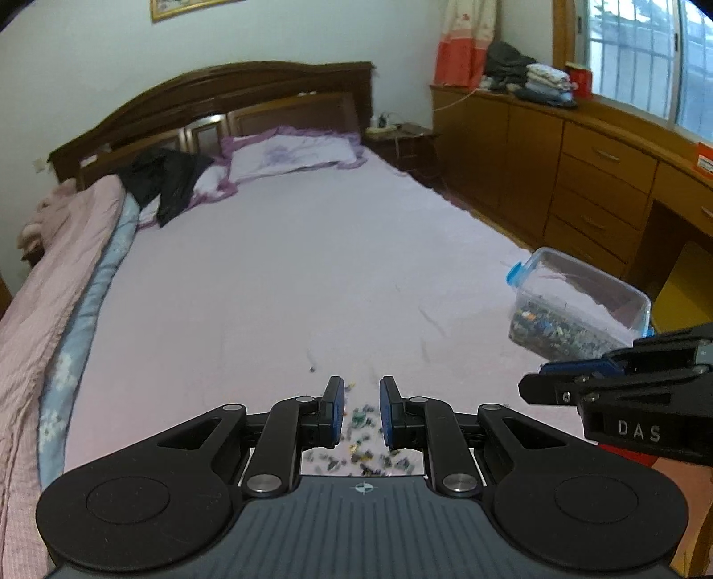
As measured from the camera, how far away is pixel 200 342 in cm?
65.7

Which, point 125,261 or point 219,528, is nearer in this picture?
point 219,528

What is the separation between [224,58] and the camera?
1365 millimetres

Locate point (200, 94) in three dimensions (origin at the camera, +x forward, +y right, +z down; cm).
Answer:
(142.3, -91.5, -117.9)

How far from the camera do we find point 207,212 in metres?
1.235

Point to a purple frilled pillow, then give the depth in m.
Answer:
(289,156), 1.559 m

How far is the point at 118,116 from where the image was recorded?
1.271 meters

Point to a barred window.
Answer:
(646, 53)

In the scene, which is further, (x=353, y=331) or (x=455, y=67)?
(x=455, y=67)

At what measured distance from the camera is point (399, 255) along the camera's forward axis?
0.863 m

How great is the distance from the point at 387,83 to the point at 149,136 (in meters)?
1.506

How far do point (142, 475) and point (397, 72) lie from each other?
7.685 feet

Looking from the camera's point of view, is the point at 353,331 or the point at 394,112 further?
the point at 394,112

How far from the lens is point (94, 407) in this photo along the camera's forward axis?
0.524 metres

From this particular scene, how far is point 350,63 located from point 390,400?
7.009 ft

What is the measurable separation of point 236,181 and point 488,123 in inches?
54.94

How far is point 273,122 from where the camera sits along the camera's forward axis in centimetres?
163.1

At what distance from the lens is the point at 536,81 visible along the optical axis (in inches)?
52.21

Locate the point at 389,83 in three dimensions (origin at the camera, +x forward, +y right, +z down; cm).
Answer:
(181.9, 16.1, -143.9)
